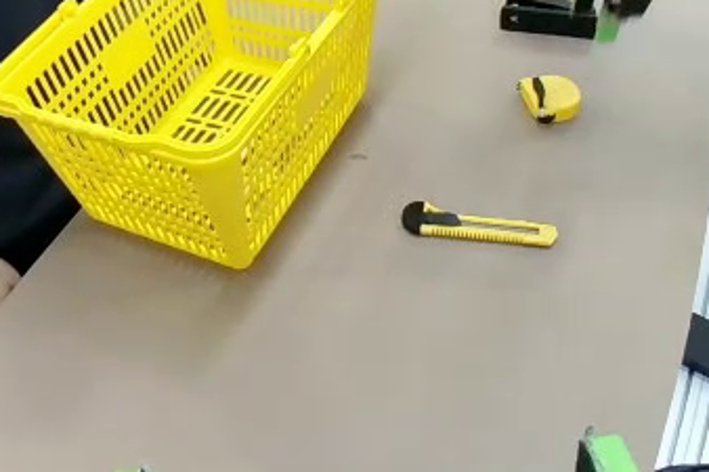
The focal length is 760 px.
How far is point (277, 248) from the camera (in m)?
0.708
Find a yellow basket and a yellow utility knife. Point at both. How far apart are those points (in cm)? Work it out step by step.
Yellow basket: pixel (183, 97), depth ≈ 84.3 cm
Yellow utility knife: pixel (420, 219), depth ≈ 70.1 cm
Offset across the image ≈ 28.5 cm
Depth offset = 84.3 - 70.1 = 14.2 cm
Total distance = √(offset across the image² + depth offset²) = √(28.5² + 14.2²) = 31.8 cm
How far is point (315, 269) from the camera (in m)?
0.687
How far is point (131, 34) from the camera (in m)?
0.745
